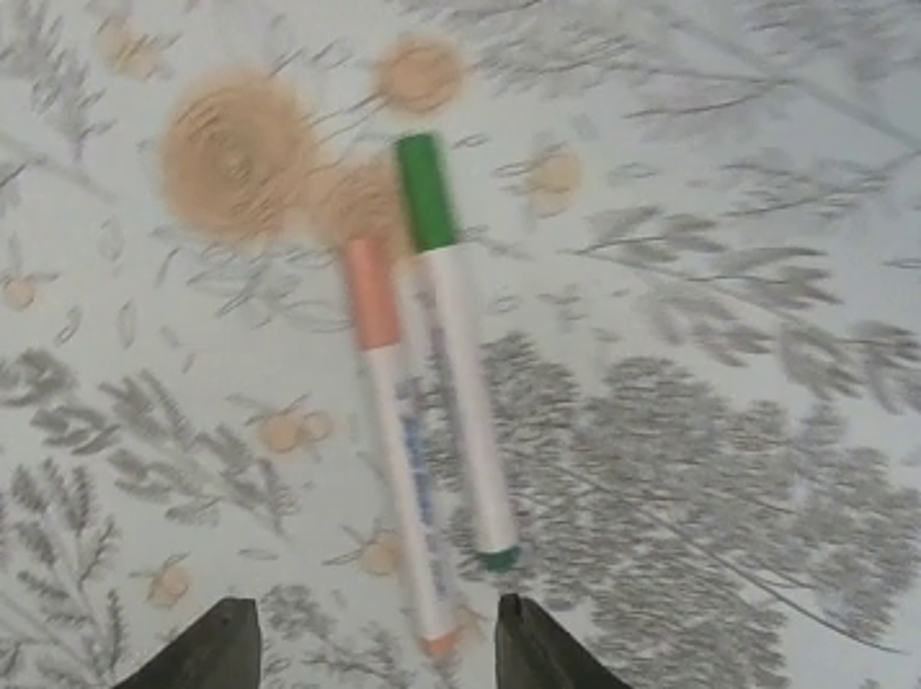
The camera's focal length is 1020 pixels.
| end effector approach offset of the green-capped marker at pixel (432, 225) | 149 millimeters |
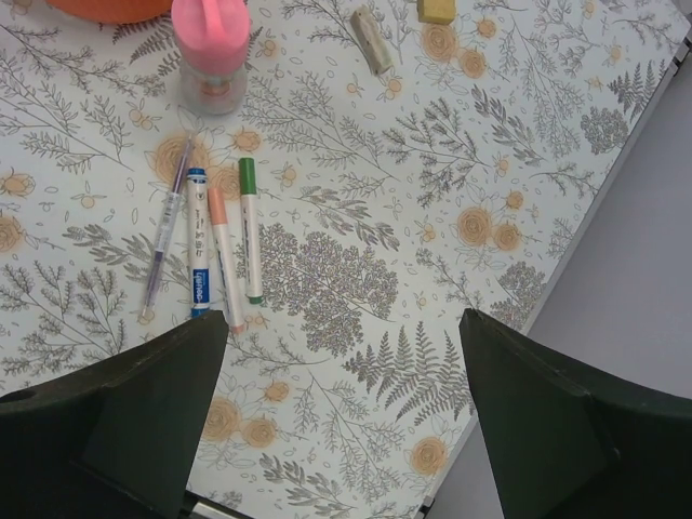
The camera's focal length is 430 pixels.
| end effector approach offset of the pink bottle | 158 millimeters |
